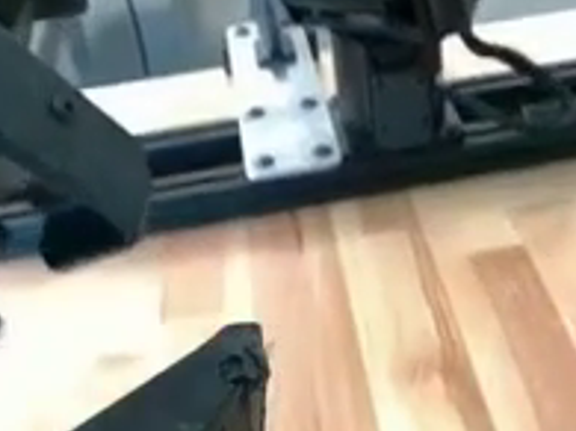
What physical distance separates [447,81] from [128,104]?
0.21 m

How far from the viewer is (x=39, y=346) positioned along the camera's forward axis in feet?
1.47

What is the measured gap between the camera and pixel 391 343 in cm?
41.2

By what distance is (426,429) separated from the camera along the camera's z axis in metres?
0.37

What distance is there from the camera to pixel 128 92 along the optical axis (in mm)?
639

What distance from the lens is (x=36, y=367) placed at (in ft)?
1.43

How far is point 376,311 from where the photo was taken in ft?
1.41

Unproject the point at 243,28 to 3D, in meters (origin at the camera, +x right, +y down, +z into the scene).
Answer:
(-0.028, -0.125, 0.638)

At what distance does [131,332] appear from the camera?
17.54 inches

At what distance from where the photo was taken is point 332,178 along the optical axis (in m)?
0.50

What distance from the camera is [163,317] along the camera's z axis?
450 millimetres

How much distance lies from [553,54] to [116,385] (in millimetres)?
334

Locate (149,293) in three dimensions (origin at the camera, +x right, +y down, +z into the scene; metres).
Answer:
(-0.065, 0.037, 0.466)

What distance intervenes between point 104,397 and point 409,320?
135 millimetres

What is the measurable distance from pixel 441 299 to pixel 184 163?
0.18 metres

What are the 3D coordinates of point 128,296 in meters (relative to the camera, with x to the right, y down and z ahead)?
(-0.075, 0.039, 0.467)
